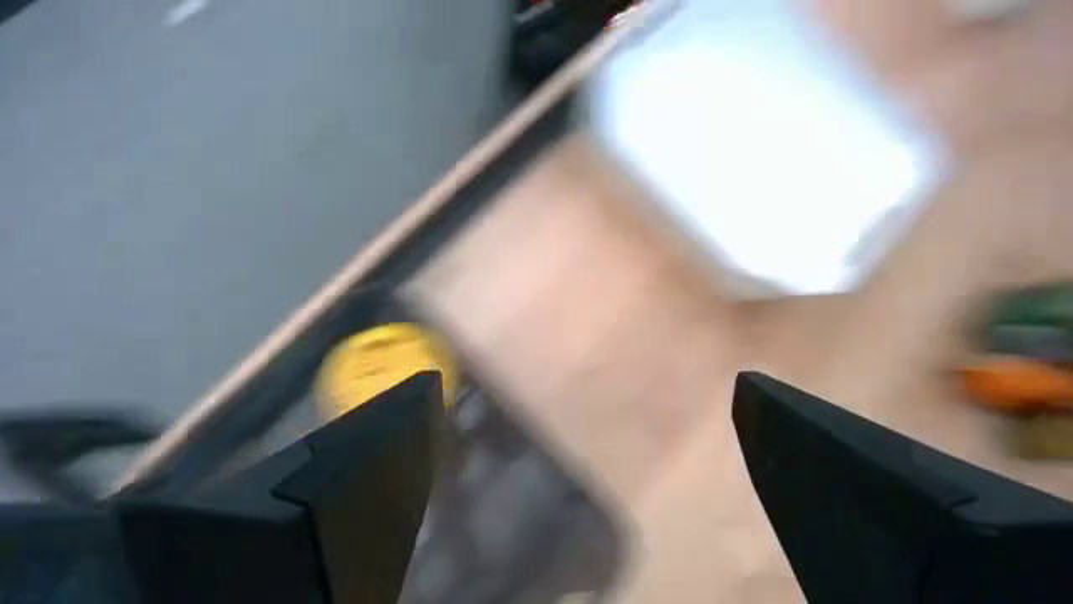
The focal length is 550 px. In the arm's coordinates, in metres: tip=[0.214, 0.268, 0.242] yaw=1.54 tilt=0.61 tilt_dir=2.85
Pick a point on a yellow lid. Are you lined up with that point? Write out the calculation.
Yellow lid: pixel (393, 351)
Where the gripper would land if lowered vertically: (491, 426)
Error right in the image ≈ -0.052 m
Error up in the image ≈ 0.028 m
Image right, in the arm's axes = (cos(yaw), sin(yaw)) = (cos(1.54), sin(1.54)) = (0.031, 1.000)
Image up, in the arm's axes = (-sin(yaw), cos(yaw)) = (-1.000, 0.031)
Move = error right × image right + error up × image up = -0.052 × (0.031, 1.000) + 0.028 × (-1.000, 0.031) = (-0.030, -0.051) m
Target = tip + move = (0.214, 0.268) + (-0.030, -0.051) = (0.184, 0.217) m
Distance to move = √((-0.030)² + (-0.051)²) = 0.059 m
Lined up (within 0.02 m)? 0.059 ≥ 0.02, so no
